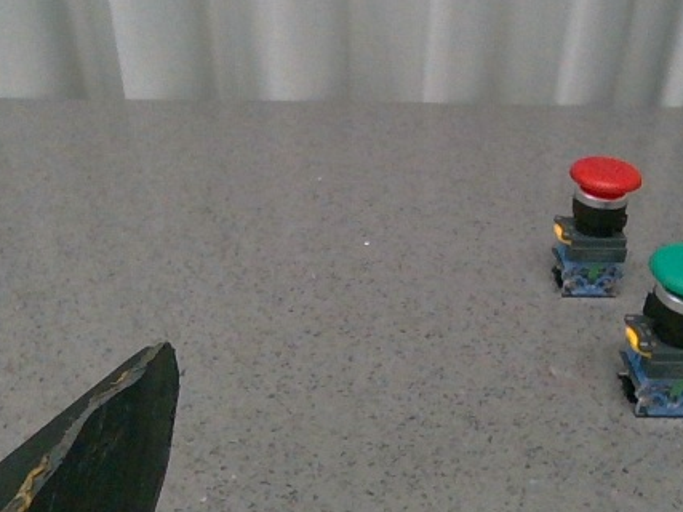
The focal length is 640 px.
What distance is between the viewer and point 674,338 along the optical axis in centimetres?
27.5

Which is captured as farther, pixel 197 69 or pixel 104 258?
pixel 197 69

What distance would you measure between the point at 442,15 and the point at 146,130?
12.25 inches

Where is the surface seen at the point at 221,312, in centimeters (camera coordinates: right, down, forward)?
(-6.8, 3.2, 37.0)

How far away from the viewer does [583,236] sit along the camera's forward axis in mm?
357

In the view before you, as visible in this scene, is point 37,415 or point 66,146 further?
point 66,146

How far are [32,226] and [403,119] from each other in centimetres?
35.1

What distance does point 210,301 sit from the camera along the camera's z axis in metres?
0.380

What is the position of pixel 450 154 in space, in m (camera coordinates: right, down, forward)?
(0.096, -0.090, 0.556)

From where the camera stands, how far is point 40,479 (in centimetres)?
7.1

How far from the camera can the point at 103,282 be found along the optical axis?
40.1 cm

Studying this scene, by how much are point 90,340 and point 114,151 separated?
0.893 feet

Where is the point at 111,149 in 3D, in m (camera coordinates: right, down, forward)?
(-0.207, -0.096, 0.581)

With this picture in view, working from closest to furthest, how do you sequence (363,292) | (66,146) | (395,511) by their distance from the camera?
(395,511), (363,292), (66,146)

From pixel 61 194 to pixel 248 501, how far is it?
33.3 centimetres

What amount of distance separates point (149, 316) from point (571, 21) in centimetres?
50.6

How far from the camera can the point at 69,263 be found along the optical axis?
0.420 metres

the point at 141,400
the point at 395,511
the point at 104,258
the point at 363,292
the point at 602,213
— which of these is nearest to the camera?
the point at 141,400

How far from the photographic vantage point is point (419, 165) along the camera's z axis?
53.7cm

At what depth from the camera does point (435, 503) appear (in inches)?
10.27

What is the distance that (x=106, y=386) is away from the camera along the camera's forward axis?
0.285 feet

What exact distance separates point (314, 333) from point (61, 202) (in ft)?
0.842

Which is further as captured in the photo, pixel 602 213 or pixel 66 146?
pixel 66 146
